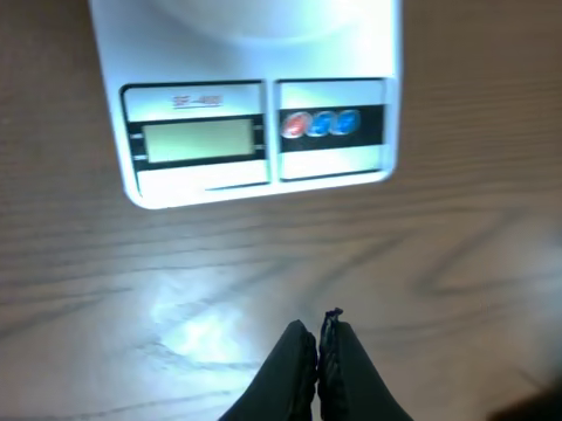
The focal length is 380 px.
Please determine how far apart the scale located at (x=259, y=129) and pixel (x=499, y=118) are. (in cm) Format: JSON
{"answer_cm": 18.2}
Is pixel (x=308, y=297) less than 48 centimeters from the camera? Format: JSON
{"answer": true}
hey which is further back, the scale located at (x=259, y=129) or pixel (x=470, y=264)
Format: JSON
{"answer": "pixel (x=470, y=264)"}
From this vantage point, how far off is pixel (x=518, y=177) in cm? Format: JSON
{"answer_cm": 27.7}
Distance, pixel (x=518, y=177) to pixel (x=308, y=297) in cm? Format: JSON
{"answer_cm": 18.7}
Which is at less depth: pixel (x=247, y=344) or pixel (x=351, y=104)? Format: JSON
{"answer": "pixel (x=351, y=104)"}
